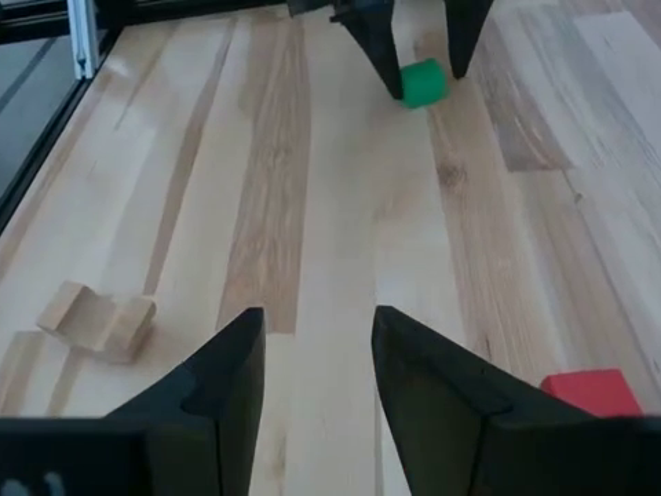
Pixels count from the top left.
- After a 180-degree roll of the camera about its lens axis, is the green wedge block located at (426, 88) pictured to the left or right of the red block located at (594, 390)?
a) right b) left
- a
- If a reach ended at the light wood T-shaped block located at (101, 325) instead of the red block located at (594, 390), which way must the arm go to fix it, right or left?
a) right b) left
- a
- To make the green wedge block located at (426, 88) bump the light wood T-shaped block located at (101, 325) by a sideways shove, should the shove go leftward or rightward, as the camera sees it?
a) rightward b) leftward
- b
